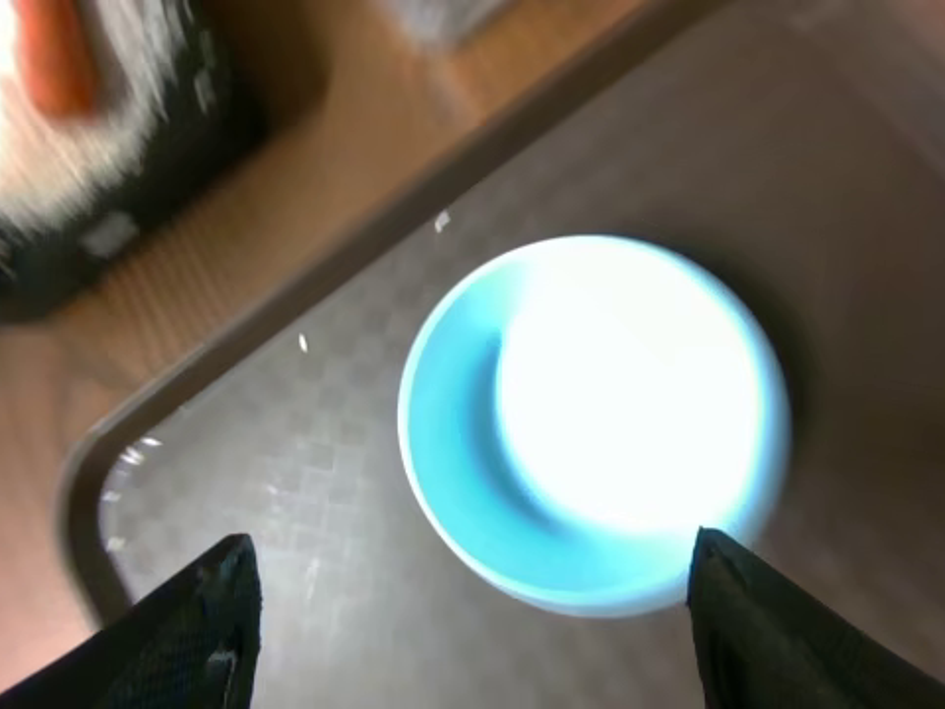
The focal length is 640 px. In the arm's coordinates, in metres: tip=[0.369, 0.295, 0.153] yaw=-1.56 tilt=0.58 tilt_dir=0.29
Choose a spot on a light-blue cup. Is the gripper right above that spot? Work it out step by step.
Light-blue cup: pixel (593, 396)
Spot straight below the gripper: (554, 490)
Gap right in the picture ≈ 0.015 m
Gap up in the picture ≈ 0.036 m
Picture right, in the arm's axes = (cos(yaw), sin(yaw)) = (cos(-1.56), sin(-1.56)) = (0.011, -1.000)
Picture up, in the arm's axes = (-sin(yaw), cos(yaw)) = (1.000, 0.011)
Move = gap right × picture right + gap up × picture up = 0.015 × (0.011, -1.000) + 0.036 × (1.000, 0.011) = (0.036, -0.015) m
New position = tip + move = (0.369, 0.295) + (0.036, -0.015) = (0.405, 0.280) m
Length of the move = √(0.036² + (-0.015)²) = 0.039 m
Lined up (within 0.02 m)? 0.039 ≥ 0.02, so no
